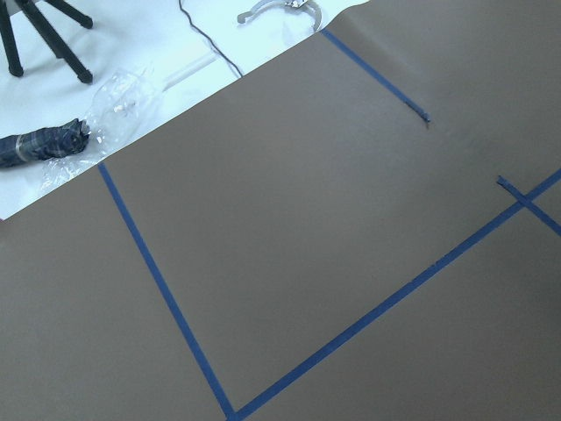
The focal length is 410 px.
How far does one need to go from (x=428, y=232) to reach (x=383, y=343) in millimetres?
139

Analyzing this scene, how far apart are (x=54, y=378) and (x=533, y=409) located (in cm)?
49.9

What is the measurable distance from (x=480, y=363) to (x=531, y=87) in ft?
1.23

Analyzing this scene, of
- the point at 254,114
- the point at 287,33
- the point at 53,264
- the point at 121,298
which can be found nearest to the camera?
the point at 121,298

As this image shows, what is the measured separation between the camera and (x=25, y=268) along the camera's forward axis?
53.5cm

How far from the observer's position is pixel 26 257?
54.3cm

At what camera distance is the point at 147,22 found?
0.90m

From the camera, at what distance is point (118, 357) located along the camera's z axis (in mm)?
461

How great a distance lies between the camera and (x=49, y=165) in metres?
0.72

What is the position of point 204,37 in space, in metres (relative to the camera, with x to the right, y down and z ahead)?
(-0.159, -0.366, 0.849)

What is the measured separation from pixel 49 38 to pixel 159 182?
1.455ft

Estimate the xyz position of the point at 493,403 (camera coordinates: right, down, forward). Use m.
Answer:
(0.202, 0.181, 0.386)

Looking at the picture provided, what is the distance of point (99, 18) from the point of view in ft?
3.06

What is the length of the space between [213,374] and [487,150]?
0.42 m

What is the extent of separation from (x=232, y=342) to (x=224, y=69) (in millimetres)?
550

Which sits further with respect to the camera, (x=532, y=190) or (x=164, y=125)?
(x=164, y=125)

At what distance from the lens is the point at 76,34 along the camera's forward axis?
917 millimetres

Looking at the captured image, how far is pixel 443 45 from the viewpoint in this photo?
1.984 feet

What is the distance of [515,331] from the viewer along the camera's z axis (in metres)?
0.41

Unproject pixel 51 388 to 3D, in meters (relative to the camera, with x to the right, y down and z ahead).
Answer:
(-0.258, 0.197, 0.456)

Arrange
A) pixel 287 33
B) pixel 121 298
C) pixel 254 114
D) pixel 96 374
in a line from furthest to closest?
pixel 287 33 → pixel 254 114 → pixel 121 298 → pixel 96 374

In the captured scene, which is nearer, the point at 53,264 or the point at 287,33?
the point at 53,264

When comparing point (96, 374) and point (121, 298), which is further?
point (121, 298)
